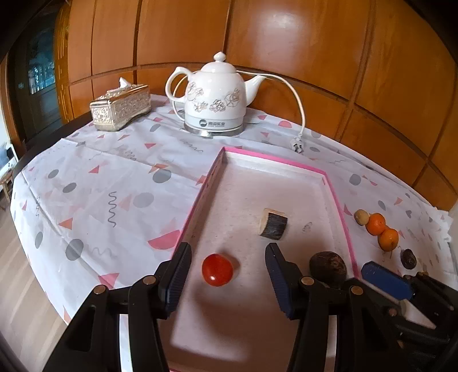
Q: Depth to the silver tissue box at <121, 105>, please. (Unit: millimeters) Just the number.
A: 360
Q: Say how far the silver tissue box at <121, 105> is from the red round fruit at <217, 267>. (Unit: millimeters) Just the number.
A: 470
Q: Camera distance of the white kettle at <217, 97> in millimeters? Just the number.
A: 318
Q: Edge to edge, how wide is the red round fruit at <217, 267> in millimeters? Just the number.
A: 27
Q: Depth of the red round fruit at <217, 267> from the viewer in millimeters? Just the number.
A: 143
